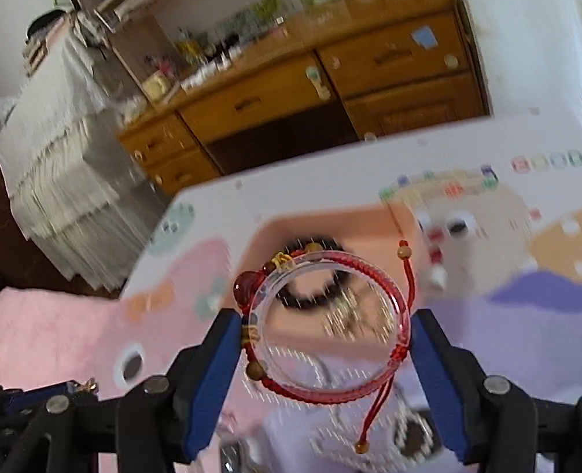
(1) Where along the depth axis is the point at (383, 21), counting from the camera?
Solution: ~642 mm.
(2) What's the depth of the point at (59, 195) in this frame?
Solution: ~1436 mm.
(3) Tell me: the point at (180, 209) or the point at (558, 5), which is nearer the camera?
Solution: The point at (558, 5).
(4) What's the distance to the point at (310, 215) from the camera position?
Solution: ~351 mm.
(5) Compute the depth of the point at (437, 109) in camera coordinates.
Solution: ~772 mm.
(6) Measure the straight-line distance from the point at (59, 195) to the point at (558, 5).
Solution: ~1842 mm.
